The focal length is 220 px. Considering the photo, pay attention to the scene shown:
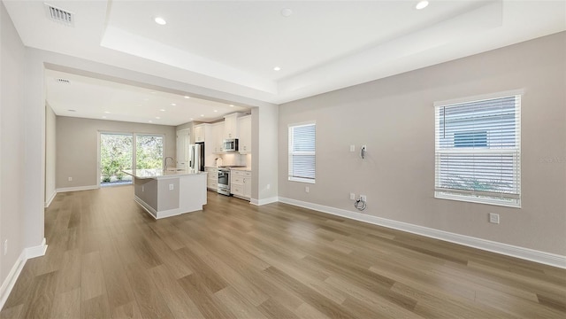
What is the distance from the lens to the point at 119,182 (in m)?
8.77

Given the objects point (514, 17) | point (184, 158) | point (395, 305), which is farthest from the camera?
point (184, 158)

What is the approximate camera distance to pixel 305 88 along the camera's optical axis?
4.29 metres

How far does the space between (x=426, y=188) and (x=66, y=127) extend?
10573mm

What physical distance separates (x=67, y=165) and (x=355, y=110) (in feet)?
30.8

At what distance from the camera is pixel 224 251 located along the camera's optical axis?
283 cm

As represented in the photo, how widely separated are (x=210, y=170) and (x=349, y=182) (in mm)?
5058

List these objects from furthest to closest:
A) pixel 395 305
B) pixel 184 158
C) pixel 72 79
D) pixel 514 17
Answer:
pixel 184 158
pixel 72 79
pixel 514 17
pixel 395 305

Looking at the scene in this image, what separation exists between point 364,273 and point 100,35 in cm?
389

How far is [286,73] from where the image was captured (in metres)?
4.29

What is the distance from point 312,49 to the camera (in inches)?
129

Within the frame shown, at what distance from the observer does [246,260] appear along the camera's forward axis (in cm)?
259

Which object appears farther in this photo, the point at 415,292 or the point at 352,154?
the point at 352,154

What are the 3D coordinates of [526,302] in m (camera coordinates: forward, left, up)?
(1.89, -2.11, -1.24)

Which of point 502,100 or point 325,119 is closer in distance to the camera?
point 502,100

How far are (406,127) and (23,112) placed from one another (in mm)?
5039

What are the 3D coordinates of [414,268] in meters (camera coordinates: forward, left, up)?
(2.43, -1.47, -1.21)

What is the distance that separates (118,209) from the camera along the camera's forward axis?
492 centimetres

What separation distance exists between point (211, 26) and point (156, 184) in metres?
3.07

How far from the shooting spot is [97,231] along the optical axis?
3.50 meters

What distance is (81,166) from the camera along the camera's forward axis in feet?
25.1

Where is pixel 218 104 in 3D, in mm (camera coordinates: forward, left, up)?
(5812, 1710, 1474)

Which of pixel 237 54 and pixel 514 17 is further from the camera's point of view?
pixel 237 54
